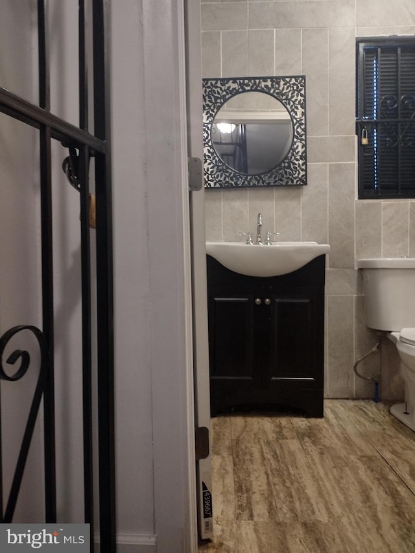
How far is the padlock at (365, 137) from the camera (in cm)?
241.8
